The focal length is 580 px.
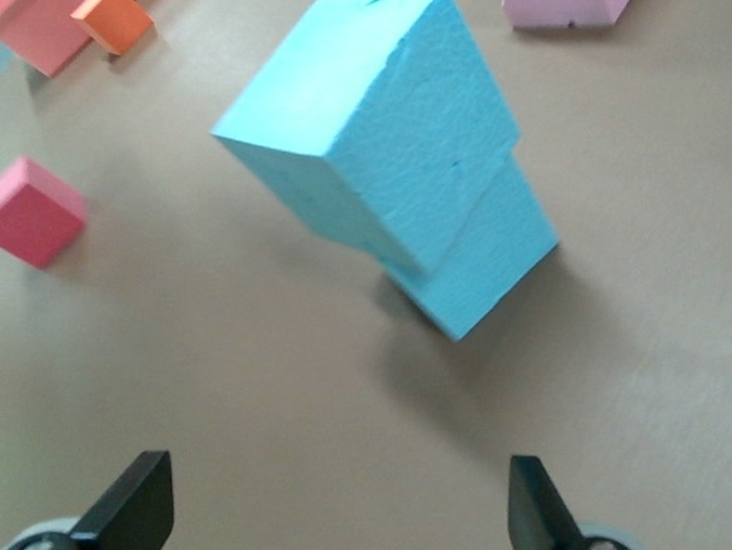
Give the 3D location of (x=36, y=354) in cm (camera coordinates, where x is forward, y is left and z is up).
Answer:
(43.3, 24.5, -5.9)

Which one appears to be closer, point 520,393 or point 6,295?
point 520,393

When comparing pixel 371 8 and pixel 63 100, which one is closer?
pixel 371 8

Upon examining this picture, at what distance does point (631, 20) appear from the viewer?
0.933 feet

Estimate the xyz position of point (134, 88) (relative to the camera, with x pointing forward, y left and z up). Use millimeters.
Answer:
(654, 264, 213)

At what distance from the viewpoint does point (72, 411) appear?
366 mm

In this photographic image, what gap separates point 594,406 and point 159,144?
1.494 feet

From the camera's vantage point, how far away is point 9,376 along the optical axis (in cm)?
43.7

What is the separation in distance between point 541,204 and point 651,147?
51mm

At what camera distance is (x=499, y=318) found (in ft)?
0.76

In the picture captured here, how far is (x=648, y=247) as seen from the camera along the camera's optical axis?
0.702 feet

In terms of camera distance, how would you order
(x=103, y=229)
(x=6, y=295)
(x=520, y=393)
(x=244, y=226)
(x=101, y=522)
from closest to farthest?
1. (x=101, y=522)
2. (x=520, y=393)
3. (x=244, y=226)
4. (x=103, y=229)
5. (x=6, y=295)

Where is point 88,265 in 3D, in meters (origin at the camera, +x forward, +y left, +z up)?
(0.468, 0.224, 0.008)

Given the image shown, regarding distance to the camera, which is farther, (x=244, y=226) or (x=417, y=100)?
(x=244, y=226)

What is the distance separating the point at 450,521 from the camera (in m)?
0.20

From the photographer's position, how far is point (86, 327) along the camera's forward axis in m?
0.41

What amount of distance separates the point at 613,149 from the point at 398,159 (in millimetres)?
128

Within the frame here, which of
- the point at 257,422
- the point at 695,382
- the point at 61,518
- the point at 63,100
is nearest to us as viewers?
the point at 695,382

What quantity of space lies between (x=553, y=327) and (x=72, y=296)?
382 millimetres

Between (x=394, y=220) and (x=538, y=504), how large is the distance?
91 mm

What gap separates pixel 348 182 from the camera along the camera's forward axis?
16.2cm

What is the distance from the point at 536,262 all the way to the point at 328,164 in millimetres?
116

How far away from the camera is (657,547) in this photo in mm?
161
